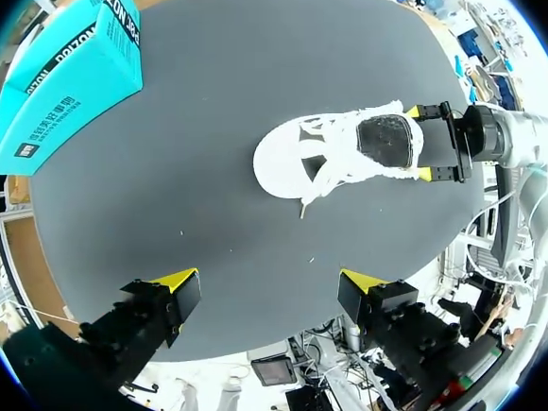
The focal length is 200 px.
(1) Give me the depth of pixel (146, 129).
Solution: 22.2 cm.
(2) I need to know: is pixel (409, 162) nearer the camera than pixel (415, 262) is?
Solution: Yes.
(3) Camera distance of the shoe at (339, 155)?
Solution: 18.3 cm.
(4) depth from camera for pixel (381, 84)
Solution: 27.0 cm.
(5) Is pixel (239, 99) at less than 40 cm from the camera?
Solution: Yes.
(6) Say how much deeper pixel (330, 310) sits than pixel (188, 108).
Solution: 6.3 cm.
